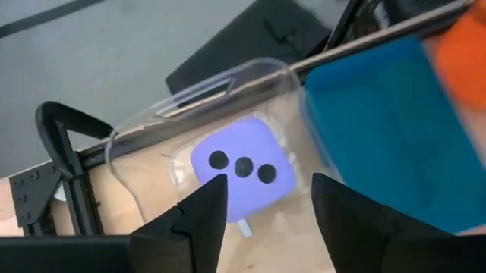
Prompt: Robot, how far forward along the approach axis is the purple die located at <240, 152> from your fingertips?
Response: 98 mm.

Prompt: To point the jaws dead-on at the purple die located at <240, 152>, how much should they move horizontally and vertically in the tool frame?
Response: Left by 14 mm / down by 28 mm.

